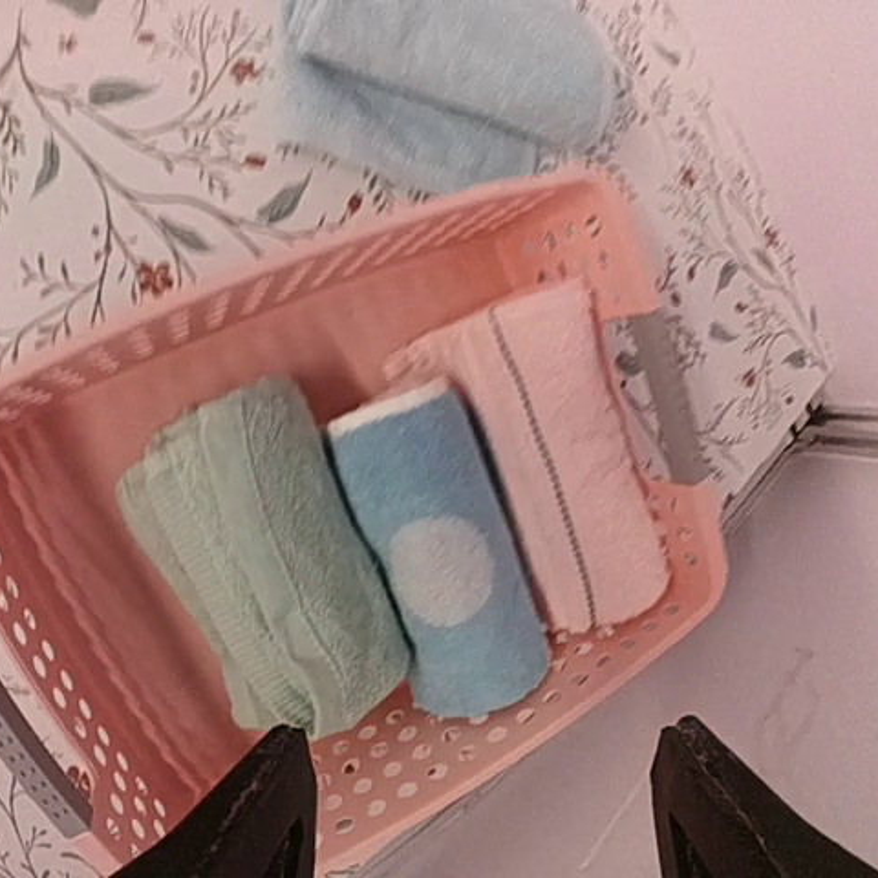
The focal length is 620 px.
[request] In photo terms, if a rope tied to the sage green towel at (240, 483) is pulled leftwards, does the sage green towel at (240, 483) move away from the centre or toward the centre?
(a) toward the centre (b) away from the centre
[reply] (b) away from the centre
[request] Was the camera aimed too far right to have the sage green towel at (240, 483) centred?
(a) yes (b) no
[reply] (a) yes
